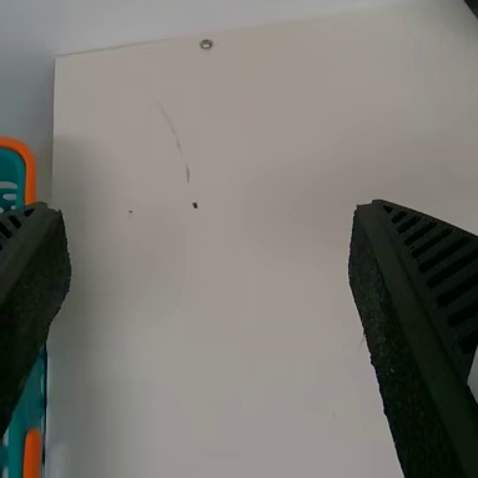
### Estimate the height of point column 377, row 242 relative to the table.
Its height is 0.280 m.

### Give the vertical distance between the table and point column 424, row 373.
It's 0.297 m up.

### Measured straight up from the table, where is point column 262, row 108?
Its height is 0.000 m.

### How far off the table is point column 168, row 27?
Its height is 0.016 m.

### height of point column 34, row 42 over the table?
It's 0.021 m up.

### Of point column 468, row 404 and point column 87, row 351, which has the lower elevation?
Point column 87, row 351 is lower.

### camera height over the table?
The camera is at 0.376 m.

